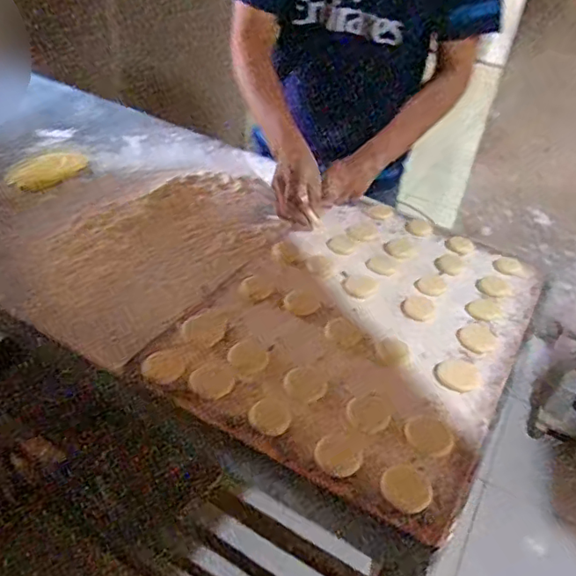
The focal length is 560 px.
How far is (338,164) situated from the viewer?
1077 millimetres

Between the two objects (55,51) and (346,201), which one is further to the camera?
(55,51)

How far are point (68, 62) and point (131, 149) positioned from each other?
0.354 meters

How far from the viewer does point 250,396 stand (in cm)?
69.4

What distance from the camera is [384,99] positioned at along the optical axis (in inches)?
45.73

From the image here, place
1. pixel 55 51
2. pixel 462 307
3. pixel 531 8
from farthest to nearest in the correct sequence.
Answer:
pixel 531 8 → pixel 55 51 → pixel 462 307

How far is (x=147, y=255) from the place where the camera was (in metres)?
0.954

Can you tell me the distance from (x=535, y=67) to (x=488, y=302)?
127.6 centimetres

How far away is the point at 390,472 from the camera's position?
0.613 meters

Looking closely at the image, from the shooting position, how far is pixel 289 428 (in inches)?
25.94

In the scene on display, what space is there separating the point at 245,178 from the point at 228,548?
69.4 centimetres

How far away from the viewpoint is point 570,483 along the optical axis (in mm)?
1803

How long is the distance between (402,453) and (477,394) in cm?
15.4

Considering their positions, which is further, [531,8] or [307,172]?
[531,8]

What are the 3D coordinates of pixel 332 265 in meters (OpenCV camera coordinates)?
(0.074, -0.038, 0.929)

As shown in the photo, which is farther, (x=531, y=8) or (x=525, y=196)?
(x=525, y=196)

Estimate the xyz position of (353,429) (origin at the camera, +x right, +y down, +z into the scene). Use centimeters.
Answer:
(7.7, 16.8, 66.2)

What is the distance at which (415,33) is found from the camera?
1.086 meters

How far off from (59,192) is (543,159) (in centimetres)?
161.3

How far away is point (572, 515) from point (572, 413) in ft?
1.052

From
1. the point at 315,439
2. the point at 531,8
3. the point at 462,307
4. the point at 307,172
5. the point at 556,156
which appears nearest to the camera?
the point at 315,439

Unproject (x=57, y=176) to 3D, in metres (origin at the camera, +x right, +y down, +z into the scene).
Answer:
(-0.459, -0.222, 1.124)

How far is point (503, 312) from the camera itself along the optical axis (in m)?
0.871
